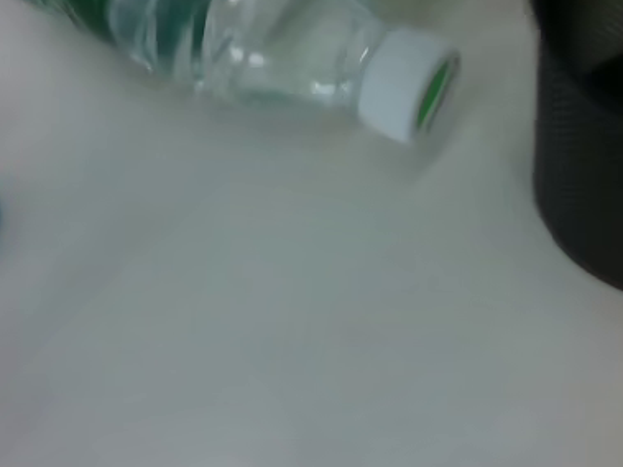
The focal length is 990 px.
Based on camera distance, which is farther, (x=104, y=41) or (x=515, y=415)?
(x=104, y=41)

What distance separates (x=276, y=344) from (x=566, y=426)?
0.087m

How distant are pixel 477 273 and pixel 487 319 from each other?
0.015 metres

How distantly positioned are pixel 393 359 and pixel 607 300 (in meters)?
0.064

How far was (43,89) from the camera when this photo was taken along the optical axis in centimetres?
35.2

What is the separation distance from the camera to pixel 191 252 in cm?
31.6

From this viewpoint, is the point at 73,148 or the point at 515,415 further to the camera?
the point at 73,148

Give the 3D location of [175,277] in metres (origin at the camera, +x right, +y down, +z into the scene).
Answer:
(-0.043, 0.014, 0.314)

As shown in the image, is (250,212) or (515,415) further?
(250,212)

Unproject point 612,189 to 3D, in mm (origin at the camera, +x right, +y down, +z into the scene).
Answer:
(69, -10, 226)

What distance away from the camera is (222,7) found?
29.2 cm

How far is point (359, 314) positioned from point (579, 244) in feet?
0.224

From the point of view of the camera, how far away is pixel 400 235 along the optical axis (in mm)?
305

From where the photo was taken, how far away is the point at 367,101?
0.285 metres

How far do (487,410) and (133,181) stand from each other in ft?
0.450

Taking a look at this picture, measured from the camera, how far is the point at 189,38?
0.299 m

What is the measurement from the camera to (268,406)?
29.1 centimetres

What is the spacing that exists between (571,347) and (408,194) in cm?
6.9

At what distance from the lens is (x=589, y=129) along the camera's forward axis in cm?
20.9

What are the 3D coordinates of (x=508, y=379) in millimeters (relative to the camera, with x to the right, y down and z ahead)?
(56, 41, 281)

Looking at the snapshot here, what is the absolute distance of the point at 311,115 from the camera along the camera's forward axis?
0.327m
